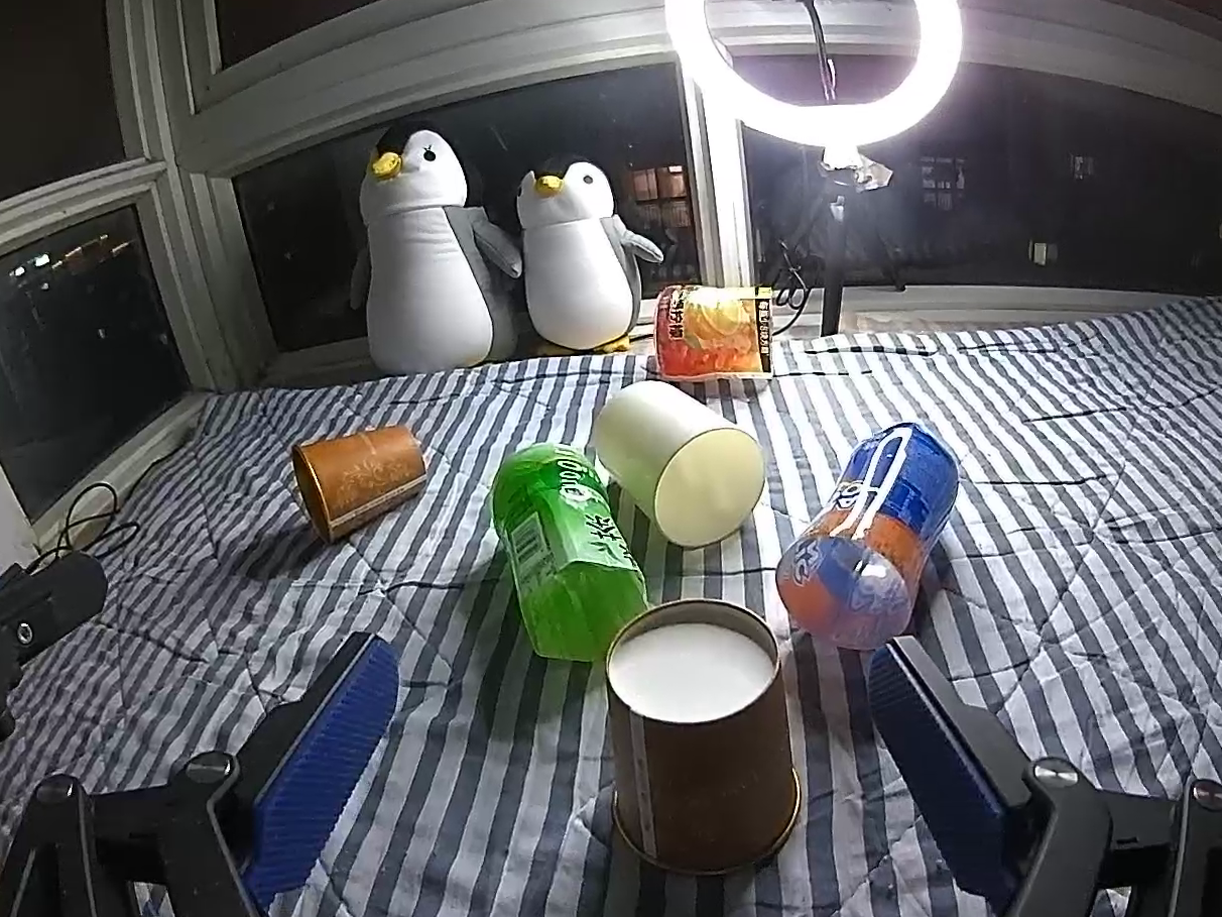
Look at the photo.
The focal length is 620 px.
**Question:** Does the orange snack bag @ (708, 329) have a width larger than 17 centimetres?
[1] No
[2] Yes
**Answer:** 1

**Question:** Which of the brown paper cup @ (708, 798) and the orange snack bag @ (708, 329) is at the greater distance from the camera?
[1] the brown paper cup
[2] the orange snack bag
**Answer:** 2

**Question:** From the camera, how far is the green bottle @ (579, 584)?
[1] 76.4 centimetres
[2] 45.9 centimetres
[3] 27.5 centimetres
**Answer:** 3

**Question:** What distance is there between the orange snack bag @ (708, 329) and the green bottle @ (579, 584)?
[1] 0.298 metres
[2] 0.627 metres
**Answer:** 1

